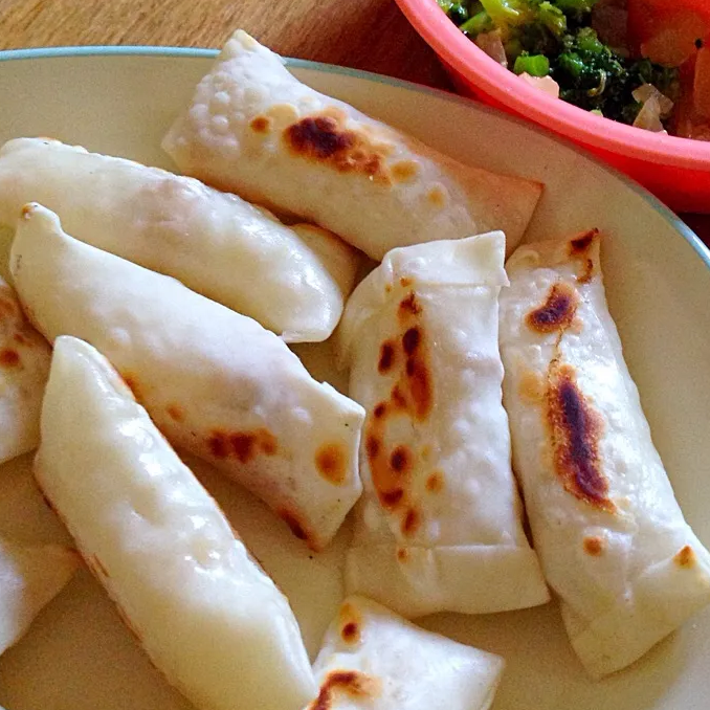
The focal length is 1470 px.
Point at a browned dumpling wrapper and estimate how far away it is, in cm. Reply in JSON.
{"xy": [333, 159], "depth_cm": 30.0}
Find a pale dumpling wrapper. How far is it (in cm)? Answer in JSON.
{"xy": [594, 463], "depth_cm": 27.3}
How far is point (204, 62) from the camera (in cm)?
31.3
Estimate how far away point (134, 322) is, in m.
0.28
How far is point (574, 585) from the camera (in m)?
0.27
